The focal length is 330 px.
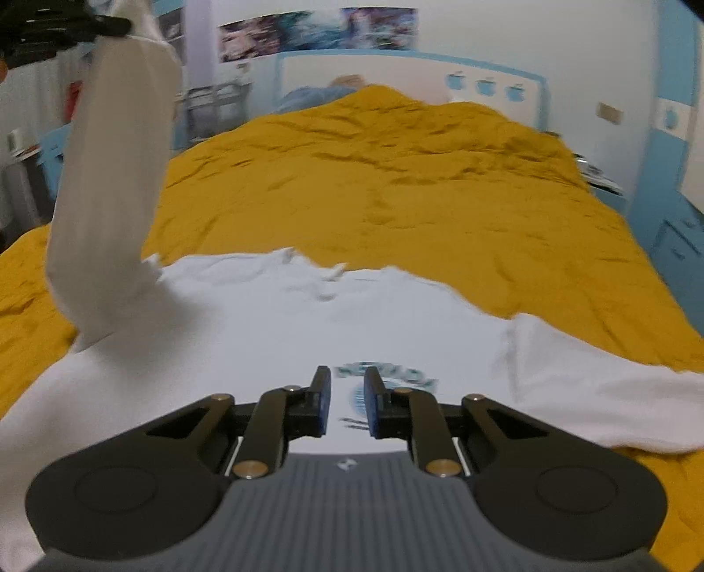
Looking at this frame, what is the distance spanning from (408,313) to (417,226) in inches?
9.63

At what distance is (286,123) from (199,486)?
1.328 meters

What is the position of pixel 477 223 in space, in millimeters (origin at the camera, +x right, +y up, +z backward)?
(244, 143, -595)

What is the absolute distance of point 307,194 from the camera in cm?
70.6

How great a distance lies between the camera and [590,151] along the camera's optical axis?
4.566 ft

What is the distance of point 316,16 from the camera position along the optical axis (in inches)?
53.67

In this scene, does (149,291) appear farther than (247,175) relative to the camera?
No

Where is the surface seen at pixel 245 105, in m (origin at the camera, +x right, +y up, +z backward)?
(-0.646, 1.169, -1.695)

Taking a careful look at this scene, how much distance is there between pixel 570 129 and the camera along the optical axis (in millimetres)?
1366

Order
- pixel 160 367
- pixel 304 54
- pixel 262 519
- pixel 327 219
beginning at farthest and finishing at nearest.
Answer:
1. pixel 304 54
2. pixel 327 219
3. pixel 160 367
4. pixel 262 519

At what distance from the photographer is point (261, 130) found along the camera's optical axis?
1086 mm

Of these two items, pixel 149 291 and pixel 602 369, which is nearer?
pixel 602 369

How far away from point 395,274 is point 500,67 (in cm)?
163.0

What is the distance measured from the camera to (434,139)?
111.8 centimetres

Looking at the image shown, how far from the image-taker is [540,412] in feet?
0.859

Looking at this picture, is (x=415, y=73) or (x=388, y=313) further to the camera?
(x=415, y=73)

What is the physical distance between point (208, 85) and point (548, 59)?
2.047 meters

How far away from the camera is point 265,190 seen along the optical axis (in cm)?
72.3

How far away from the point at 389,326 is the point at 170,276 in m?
0.315

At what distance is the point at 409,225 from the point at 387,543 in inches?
22.57

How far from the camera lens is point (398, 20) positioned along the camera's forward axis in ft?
4.249

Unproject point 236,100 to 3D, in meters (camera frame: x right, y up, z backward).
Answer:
(-0.671, 1.150, -1.591)

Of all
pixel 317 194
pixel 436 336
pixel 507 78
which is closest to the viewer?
pixel 436 336
